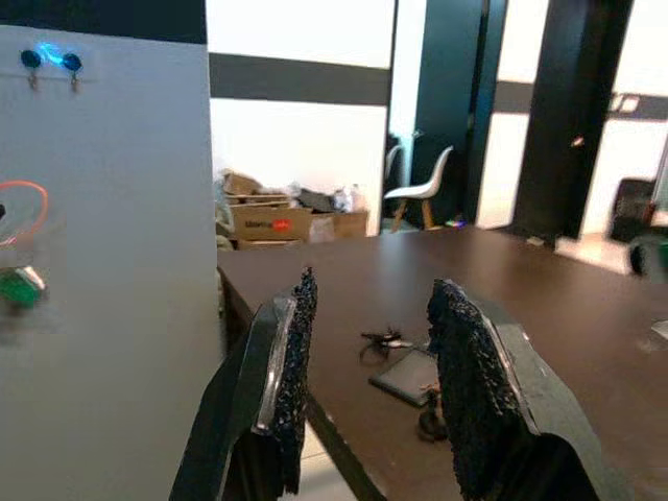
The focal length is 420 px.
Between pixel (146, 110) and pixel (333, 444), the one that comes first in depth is pixel (333, 444).
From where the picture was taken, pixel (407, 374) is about 493 mm away.
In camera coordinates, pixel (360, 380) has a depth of 483 mm.
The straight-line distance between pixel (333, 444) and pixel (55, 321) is 413 mm.
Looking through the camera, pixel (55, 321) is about 569 mm away.
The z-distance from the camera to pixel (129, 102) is 533 mm.
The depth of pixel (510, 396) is 72 mm.
